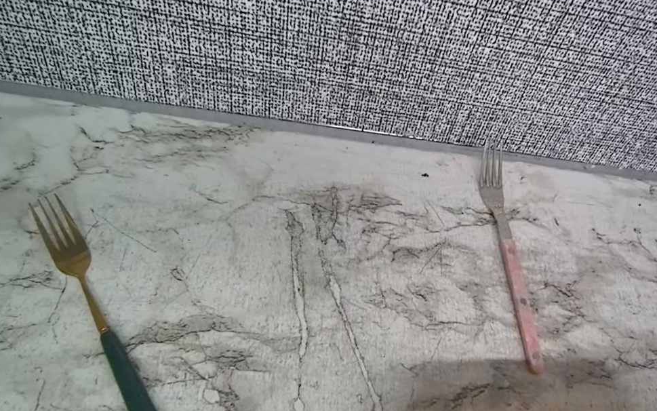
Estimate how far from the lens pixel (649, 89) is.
43.6 cm.

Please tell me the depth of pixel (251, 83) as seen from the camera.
44.9 cm.

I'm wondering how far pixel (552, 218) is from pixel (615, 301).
9.1 cm.

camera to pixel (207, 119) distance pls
44.1 cm.

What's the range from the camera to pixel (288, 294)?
36.0 cm.

